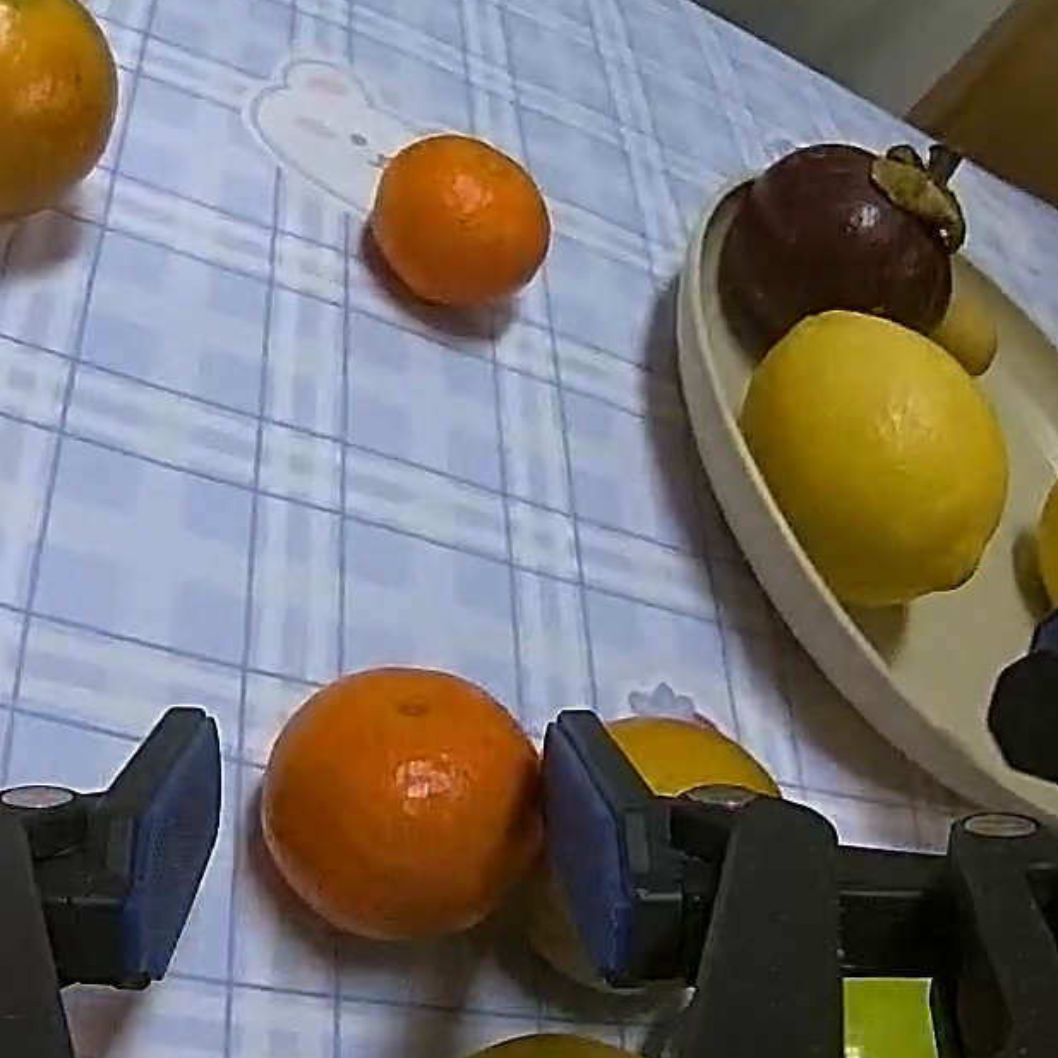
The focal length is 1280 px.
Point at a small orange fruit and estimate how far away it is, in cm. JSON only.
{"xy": [402, 782], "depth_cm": 14.5}
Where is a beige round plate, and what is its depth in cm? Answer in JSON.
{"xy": [955, 643], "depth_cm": 27.8}
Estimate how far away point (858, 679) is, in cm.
22.8
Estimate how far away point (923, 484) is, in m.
0.227
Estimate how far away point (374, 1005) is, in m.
0.168
